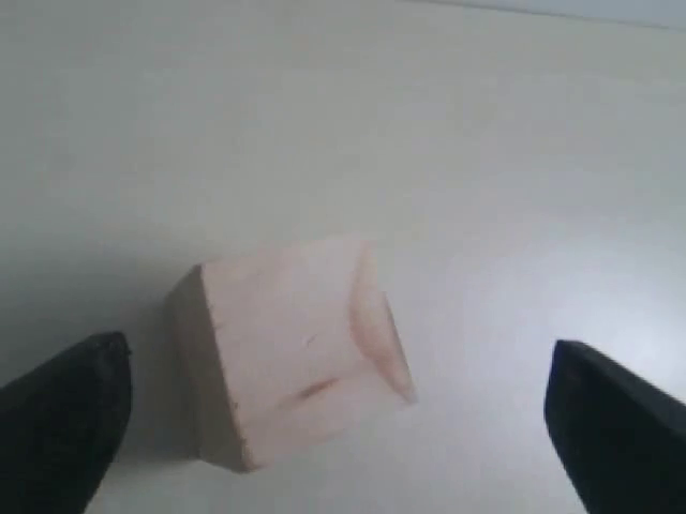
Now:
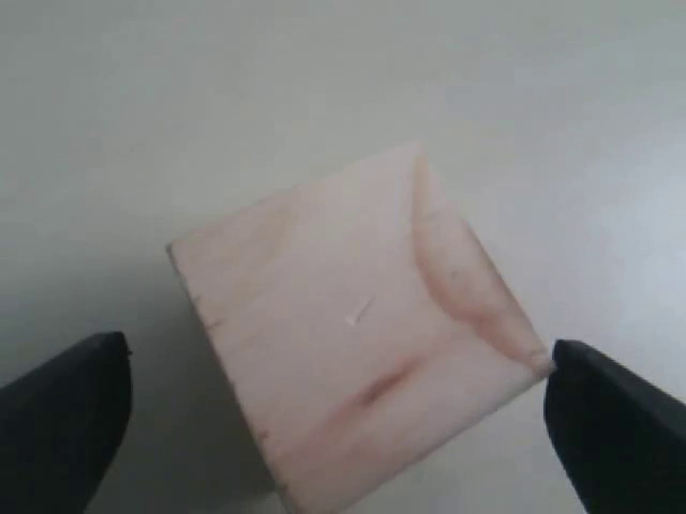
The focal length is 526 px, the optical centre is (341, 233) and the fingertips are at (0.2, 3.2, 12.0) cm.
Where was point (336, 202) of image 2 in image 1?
[307, 264]
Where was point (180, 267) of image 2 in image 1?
[205, 283]
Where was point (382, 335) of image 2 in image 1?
[320, 357]
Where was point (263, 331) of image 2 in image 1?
[248, 337]
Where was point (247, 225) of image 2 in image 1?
[250, 265]
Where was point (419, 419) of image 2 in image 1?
[332, 414]
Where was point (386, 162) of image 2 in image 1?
[343, 246]
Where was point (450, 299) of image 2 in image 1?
[364, 344]
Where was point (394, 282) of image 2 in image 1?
[334, 325]
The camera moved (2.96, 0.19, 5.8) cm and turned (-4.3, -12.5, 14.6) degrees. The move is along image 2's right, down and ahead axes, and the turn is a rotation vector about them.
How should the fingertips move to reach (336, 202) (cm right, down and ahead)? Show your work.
In image 1: (307, 264)
Lens distortion: small
With the camera's turn undone = (307, 264) rotated by (4.3, 12.5, -14.6) degrees = (425, 218)
Shift in x = 425 - 336 = 89 px
Pixels from centre = 425 - 341 = 84 px
Depth = (focal length * move right - pixels from centre * move ahead) / shift = (526 * 2.96 - 84 * 5.8) / 89 = (1556.96 - 487.2) / 89 = 1069.76 / 89 = 12.0 cm
Right of the camera = (x - centre x) * depth / focal length = (336 - 341) * 12.0 / 526 = -0.1 cm
Down from the camera = (y - centre y) * depth / focal length = (202 - 233) * 12.0 / 526 = -0.7 cm
Offset = (right, down, depth) - fingertips = (-0.1, -0.7, 12.0) - (0.2, 3.2, 12.0) = (-0.3, -3.9, 0.0) cm
Between the fingers? no
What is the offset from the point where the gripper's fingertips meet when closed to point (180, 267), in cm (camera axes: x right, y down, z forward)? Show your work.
In image 1: (205, 283)
Lens distortion: small
With the camera's turn undone = (205, 283) rotated by (4.3, 12.5, -14.6) degrees = (333, 260)
Shift in x = 333 - 180 = 153 px
Pixels from centre = 333 - 341 = -8 px
Depth = (focal length * move right - pixels from centre * move ahead) / shift = (526 * 2.96 - (-8) * 5.8) / 153 = (1556.96 - (-46.4)) / 153 = 1603.36 / 153 = 10.5 cm
Right of the camera = (x - centre x) * depth / focal length = (180 - 341) * 10.5 / 526 = -3.2 cm
Down from the camera = (y - centre y) * depth / focal length = (267 - 233) * 10.5 / 526 = 0.7 cm
Offset = (right, down, depth) - fingertips = (-3.2, 0.7, 10.5) - (0.2, 3.2, 12.0) = (-3.4, -2.5, -1.5) cm
Between the fingers? no
